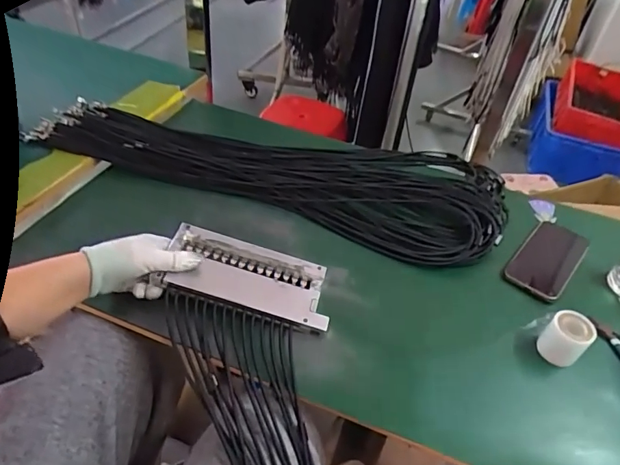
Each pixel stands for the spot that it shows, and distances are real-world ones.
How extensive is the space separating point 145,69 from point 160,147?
25.6 centimetres

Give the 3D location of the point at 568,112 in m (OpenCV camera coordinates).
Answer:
(1.047, -0.487, 1.883)

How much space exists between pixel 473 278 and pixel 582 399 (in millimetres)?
190

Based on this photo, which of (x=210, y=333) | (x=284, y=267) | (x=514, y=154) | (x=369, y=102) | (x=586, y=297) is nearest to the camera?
(x=210, y=333)

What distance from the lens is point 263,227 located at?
688 millimetres

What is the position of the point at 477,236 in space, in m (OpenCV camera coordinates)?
(0.238, 0.005, 0.662)

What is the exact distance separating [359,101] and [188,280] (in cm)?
102.0

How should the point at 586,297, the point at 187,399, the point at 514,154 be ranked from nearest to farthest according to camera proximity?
the point at 586,297 < the point at 187,399 < the point at 514,154

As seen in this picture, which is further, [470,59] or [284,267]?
[470,59]

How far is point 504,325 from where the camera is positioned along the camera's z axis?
1.951 ft

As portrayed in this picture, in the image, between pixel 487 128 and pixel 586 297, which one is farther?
pixel 487 128

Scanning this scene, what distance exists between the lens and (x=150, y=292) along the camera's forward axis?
55.0cm

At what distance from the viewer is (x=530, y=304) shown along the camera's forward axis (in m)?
0.619

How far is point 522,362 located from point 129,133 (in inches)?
26.13

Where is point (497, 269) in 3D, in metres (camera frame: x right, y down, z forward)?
(0.266, 0.052, 0.660)

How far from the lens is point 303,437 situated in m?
0.500

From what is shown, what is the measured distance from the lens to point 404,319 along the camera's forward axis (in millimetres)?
588

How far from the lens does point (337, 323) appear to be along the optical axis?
579 millimetres

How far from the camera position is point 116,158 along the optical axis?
0.726m

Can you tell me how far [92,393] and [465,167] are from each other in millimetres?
660

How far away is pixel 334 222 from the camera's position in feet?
2.278

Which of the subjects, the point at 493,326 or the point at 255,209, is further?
the point at 255,209

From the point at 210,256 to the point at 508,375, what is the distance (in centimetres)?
38.7
